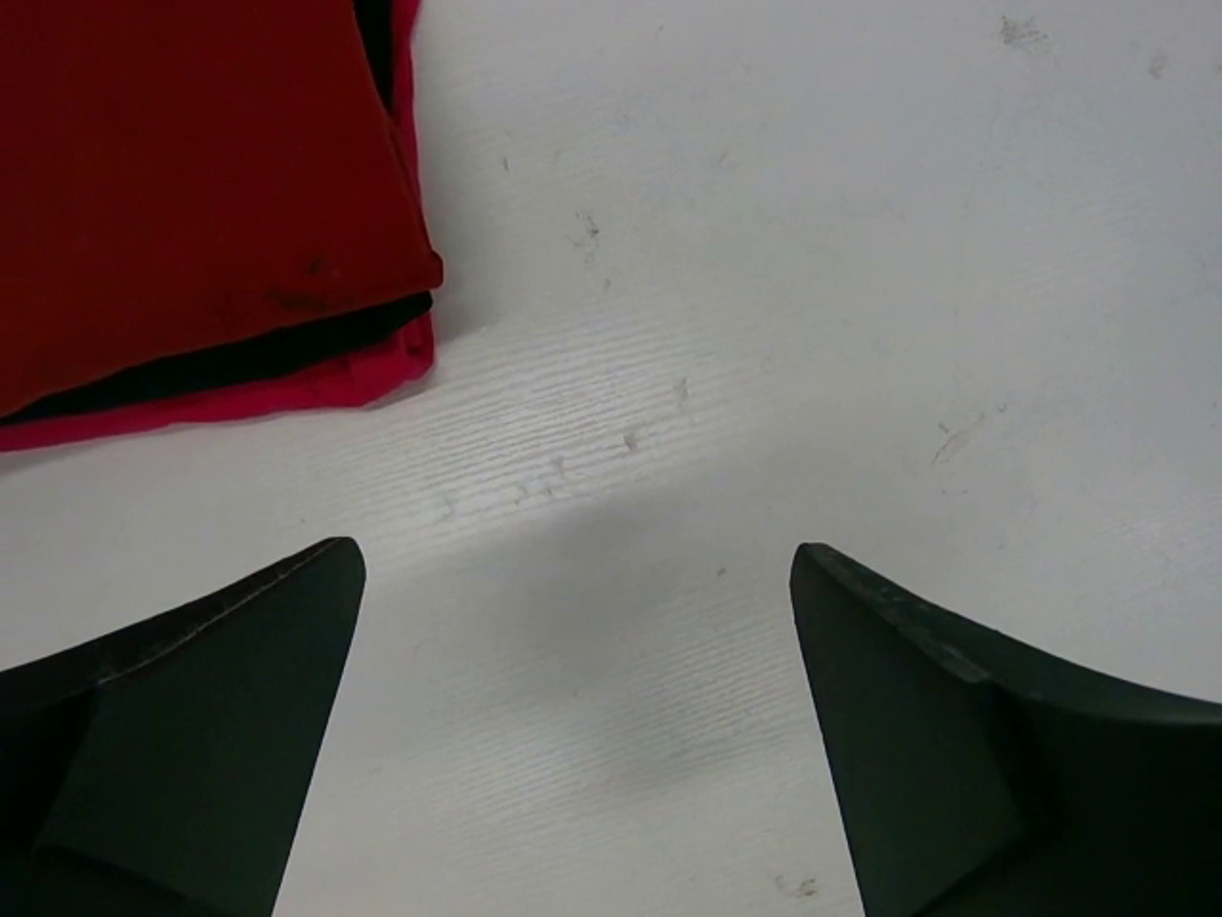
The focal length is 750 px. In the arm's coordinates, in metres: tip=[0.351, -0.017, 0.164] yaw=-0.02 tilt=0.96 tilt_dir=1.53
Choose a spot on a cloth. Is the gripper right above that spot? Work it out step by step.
Cloth: pixel (222, 180)
Spot straight below the gripper: (580, 540)
Gap right in the image: about -0.103 m
Gap up in the image: about 0.104 m
Image right, in the arm's axes = (cos(yaw), sin(yaw)) = (cos(-0.02), sin(-0.02)) = (1.000, -0.020)
Image up, in the arm's axes = (-sin(yaw), cos(yaw)) = (0.020, 1.000)
Move = gap right * image right + gap up * image up = -0.103 * (1.000, -0.020) + 0.104 * (0.020, 1.000) = (-0.101, 0.106) m
New position = tip + move = (0.351, -0.017) + (-0.101, 0.106) = (0.250, 0.089) m
Length of the move = sqrt((-0.101)^2 + 0.106^2) = 0.146 m
Lined up (within 0.02 m)? 0.146 >= 0.02, so no
